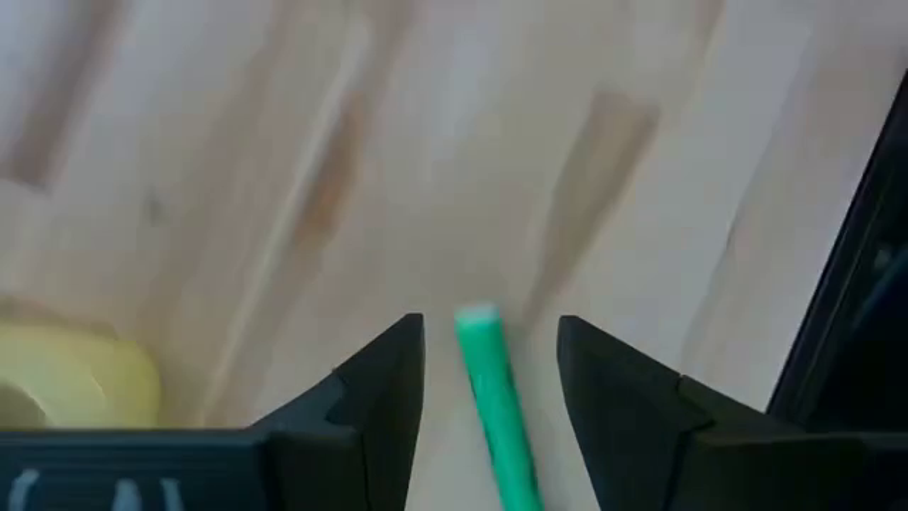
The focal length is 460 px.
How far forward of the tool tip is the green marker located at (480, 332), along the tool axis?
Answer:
Around 6.5 cm
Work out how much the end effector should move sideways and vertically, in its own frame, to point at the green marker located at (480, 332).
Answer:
0.1 cm to the left and 3.4 cm down
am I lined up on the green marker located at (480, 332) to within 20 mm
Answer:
No
